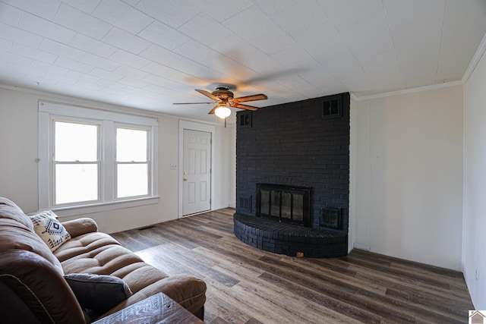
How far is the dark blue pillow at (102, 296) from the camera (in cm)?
119.6
